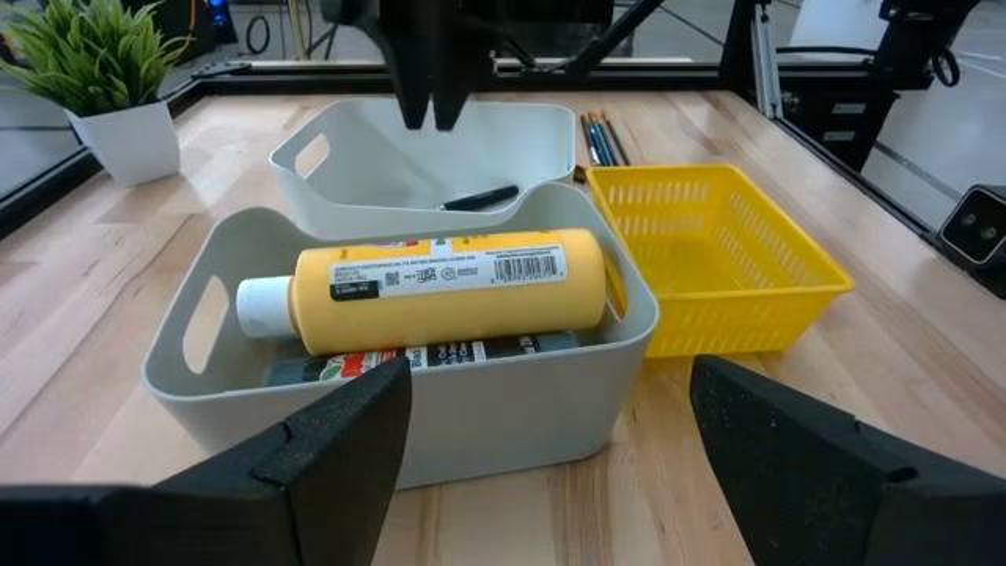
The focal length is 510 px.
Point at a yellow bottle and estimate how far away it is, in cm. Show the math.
Location: (425, 291)
Opposite edges: (236, 308), (604, 277)
Size in the image = sqrt((604 - 236)^2 + (308 - 277)^2) = 369 px
Actual size: about 16.6 cm
Distance from the camera = focal length * actual size / size in the image = 510 * 16.6 / 369 = 22.9 cm
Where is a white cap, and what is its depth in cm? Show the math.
Location: (263, 293)
Opposite edges: (262, 279), (267, 337)
Size in the image = sqrt((267 - 262)^2 + (337 - 279)^2) = 58 px
Actual size: about 2.6 cm
Distance from the camera = focal length * actual size / size in the image = 510 * 2.6 / 58 = 22.9 cm
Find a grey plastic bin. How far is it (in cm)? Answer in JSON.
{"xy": [511, 414], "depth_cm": 20.5}
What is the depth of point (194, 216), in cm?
42.8
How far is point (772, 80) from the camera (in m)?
0.63
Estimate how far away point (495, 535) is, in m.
0.21
